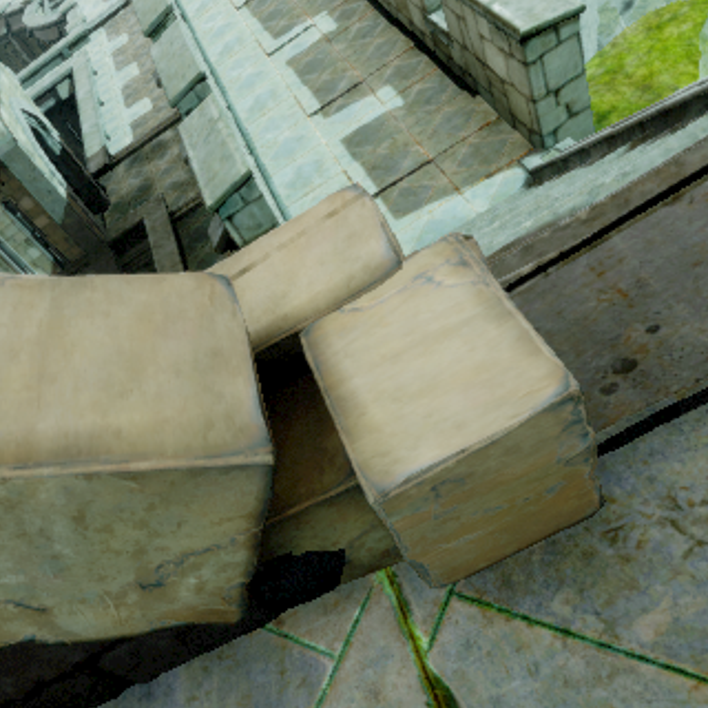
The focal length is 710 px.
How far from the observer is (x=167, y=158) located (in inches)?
919

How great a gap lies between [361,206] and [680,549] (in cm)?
93

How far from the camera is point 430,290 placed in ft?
4.51

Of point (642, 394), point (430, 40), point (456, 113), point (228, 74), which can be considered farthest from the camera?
point (228, 74)

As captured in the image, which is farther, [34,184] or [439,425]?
[34,184]

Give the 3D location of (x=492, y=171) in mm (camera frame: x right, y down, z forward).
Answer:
(1482, -1950, 8732)

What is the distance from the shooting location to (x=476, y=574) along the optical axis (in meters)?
1.44

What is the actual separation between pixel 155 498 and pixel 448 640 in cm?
67

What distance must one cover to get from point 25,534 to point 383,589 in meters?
0.76

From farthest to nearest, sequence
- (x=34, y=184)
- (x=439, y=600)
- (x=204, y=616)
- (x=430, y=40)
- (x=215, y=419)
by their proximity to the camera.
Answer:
(x=34, y=184) > (x=430, y=40) > (x=439, y=600) > (x=204, y=616) > (x=215, y=419)

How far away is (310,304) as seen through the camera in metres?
1.48

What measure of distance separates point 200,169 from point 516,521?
27.1 ft

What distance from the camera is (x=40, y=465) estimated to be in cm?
99

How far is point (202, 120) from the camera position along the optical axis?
950cm

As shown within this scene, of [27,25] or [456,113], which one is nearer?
[456,113]

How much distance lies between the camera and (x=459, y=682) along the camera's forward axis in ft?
4.27

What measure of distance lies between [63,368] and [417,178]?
844 cm

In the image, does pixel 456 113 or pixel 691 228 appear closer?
pixel 691 228

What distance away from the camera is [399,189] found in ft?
30.4

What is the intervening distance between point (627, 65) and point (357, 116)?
11.0ft

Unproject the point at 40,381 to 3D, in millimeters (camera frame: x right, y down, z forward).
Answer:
(-519, 47, 1125)

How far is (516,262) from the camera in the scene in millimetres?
3081

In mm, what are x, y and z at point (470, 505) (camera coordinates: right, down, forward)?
(191, 261, 1198)
